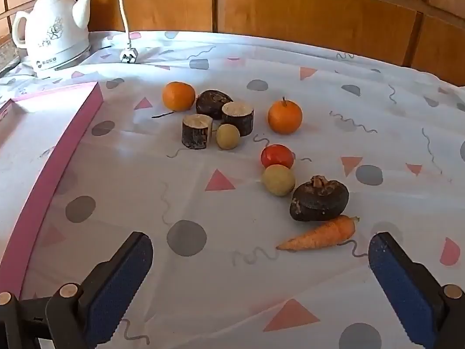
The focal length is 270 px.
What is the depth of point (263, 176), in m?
0.235
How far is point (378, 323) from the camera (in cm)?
14.7
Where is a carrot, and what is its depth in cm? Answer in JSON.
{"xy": [336, 231], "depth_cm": 19.2}
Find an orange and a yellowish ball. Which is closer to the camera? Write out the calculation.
Orange: pixel (177, 95), depth ≈ 30.3 cm
Yellowish ball: pixel (278, 180), depth ≈ 22.8 cm
Compare the depths: 22.8 < 30.3
Closer to the camera: yellowish ball
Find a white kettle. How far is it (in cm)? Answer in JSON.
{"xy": [58, 20], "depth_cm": 36.8}
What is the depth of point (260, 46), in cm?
46.9
